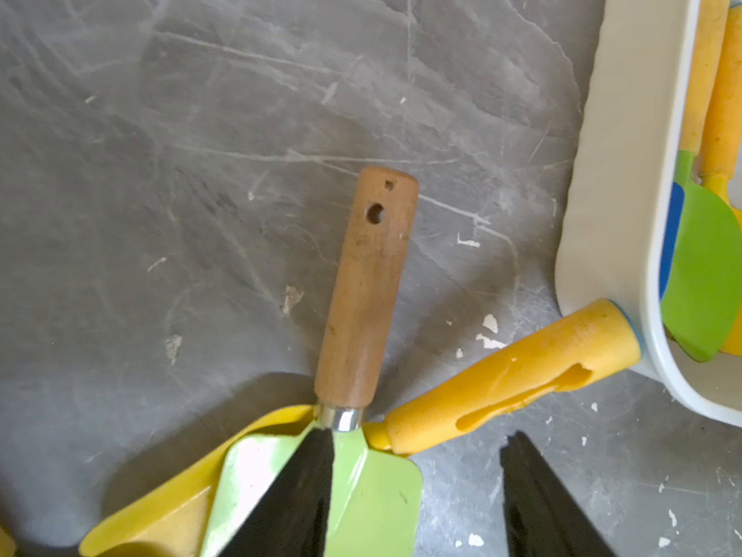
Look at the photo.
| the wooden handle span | 3.2 inches |
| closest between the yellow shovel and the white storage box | the yellow shovel |
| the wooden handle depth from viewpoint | 5.1 inches |
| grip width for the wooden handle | 0.9 inches |
